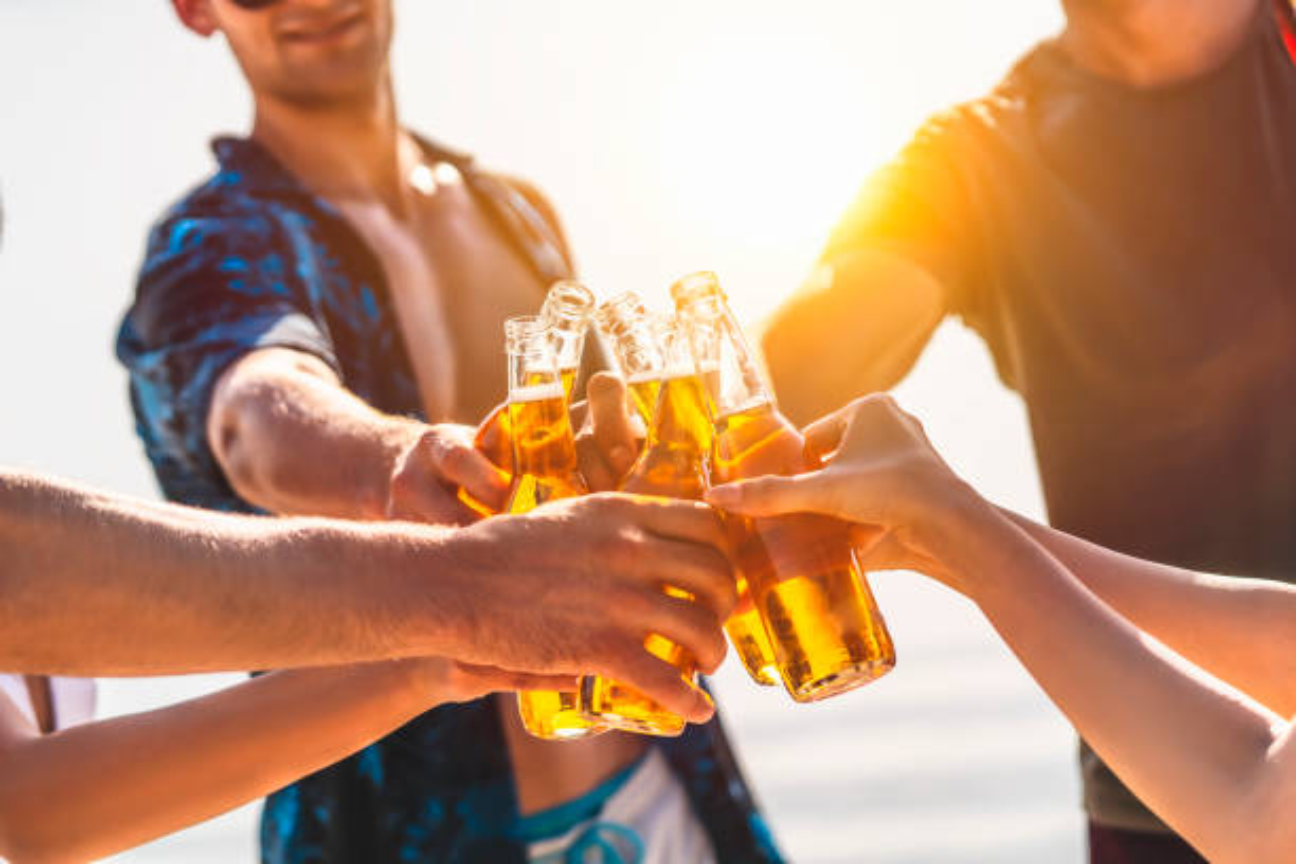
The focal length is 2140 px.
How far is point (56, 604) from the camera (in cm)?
101.8
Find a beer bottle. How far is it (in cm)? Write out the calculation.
Location: (786, 545)
Edges: (693, 274), (846, 689)
Apparent span = sqrt((846 - 693)**2 + (689 - 274)**2) = 442 px
Real span ~ 22.3 cm
Depth = focal length * real span / apparent span = 2140 * 22.3 / 442 = 108.0 cm
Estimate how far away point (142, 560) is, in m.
1.031
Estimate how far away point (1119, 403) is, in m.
1.435
